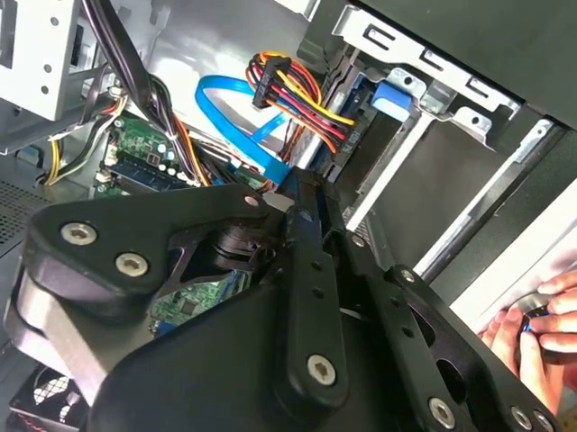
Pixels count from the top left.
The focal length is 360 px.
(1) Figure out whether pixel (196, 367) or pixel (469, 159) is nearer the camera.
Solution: Pixel (196, 367).
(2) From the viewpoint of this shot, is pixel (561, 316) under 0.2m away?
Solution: No.
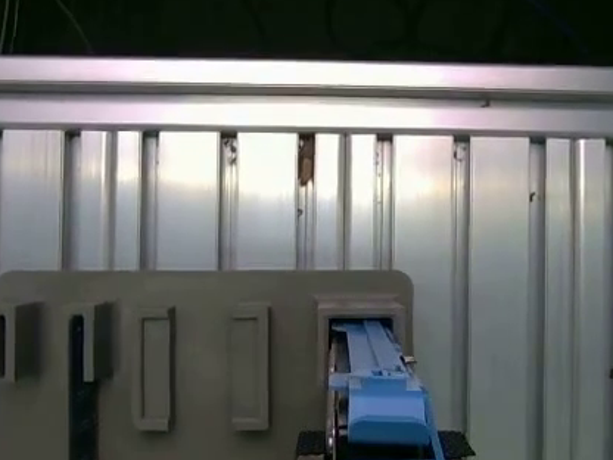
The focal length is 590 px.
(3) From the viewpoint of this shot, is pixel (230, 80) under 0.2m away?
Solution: No.
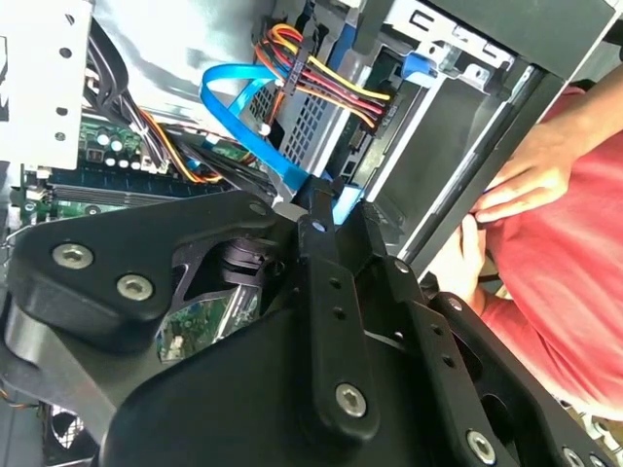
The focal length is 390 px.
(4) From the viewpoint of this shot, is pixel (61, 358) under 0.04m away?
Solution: No.
